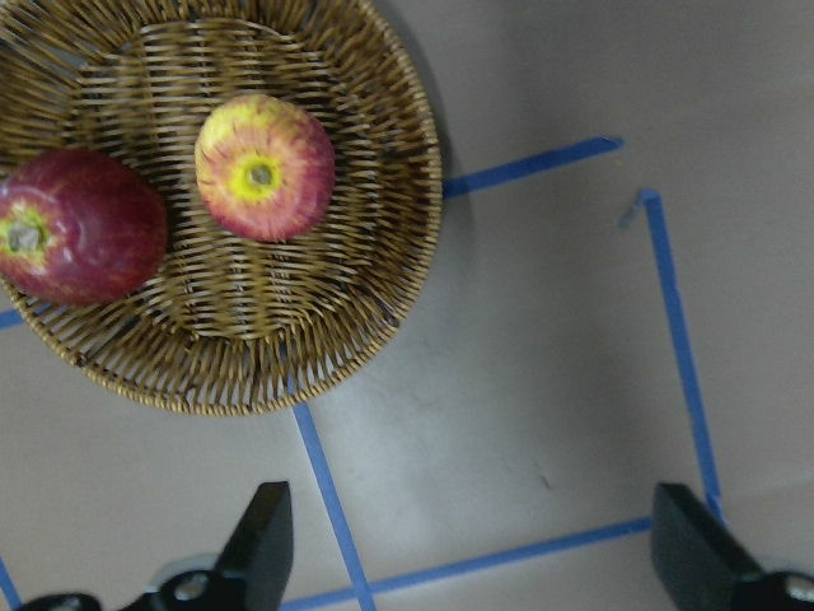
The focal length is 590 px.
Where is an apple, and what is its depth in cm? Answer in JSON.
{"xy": [263, 152], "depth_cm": 29.2}
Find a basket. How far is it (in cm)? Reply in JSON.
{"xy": [244, 325], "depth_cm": 36.2}
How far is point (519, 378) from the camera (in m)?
0.381
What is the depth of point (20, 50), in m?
0.313
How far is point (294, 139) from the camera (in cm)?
29.2
